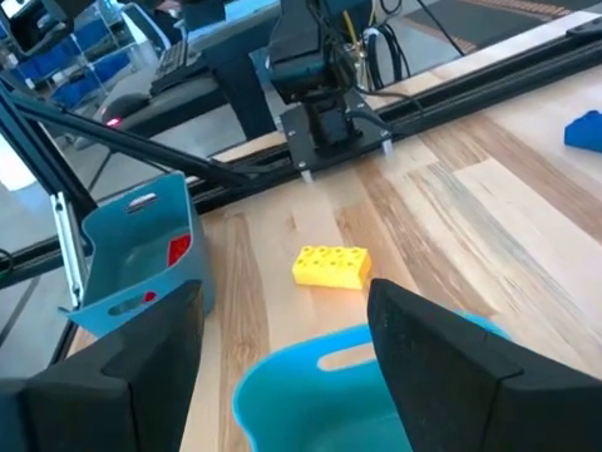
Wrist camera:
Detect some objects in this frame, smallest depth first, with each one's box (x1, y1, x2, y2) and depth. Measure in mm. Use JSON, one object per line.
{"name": "turquoise plastic bin", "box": [233, 324, 411, 452], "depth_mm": 243}
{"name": "yellow toy brick", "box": [292, 246, 371, 289], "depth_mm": 350}
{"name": "red toy brick", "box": [168, 234, 191, 266], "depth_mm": 474}
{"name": "blue storage bin", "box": [68, 173, 214, 336], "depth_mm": 544}
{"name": "black computer mouse", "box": [102, 93, 150, 123], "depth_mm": 913}
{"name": "black keyboard", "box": [150, 41, 207, 95], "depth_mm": 1004}
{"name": "blue storage bin", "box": [51, 74, 99, 109], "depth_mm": 5708}
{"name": "blue storage bin", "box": [94, 53, 130, 82], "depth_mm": 5744}

